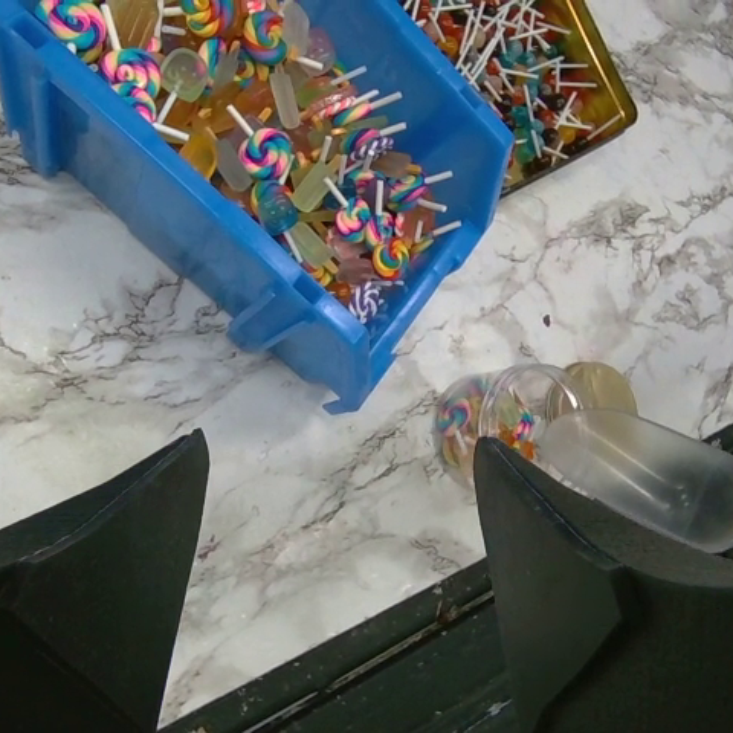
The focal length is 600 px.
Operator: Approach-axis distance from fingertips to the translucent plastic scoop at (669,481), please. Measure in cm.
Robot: In the pointing direction, the distance still to close between the jaws and the translucent plastic scoop at (669,481) is 8.0 cm.
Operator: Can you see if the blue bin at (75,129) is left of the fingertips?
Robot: yes
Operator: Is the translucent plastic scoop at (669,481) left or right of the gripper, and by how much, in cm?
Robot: Lining my fingers up with the translucent plastic scoop at (669,481) takes a sideways move of 17.0 cm to the right.
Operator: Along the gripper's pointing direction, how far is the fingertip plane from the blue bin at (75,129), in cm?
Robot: In the pointing direction, the distance still to close between the jaws and the blue bin at (75,129) is 16.7 cm.
